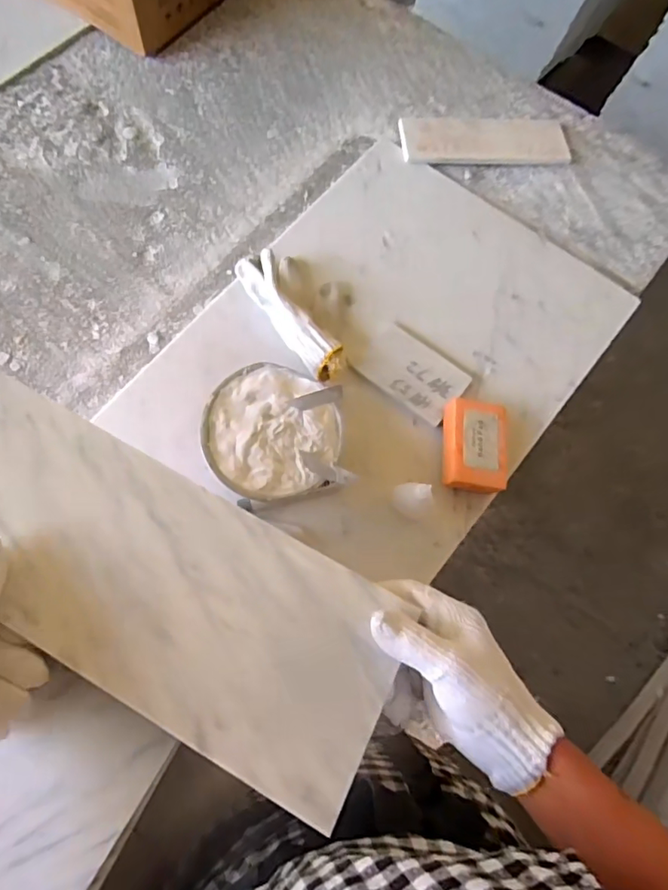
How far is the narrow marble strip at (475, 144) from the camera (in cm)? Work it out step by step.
Edge pixels: (400, 140), (567, 142)
True span: about 22.8 cm
Apparent span = sqrt((567 - 400)^2 + (142 - 140)^2) = 167 px
Focal length: about 540 px
Distance from the camera = focal length * true span / apparent span = 540 * 22.8 / 167 = 73.7 cm
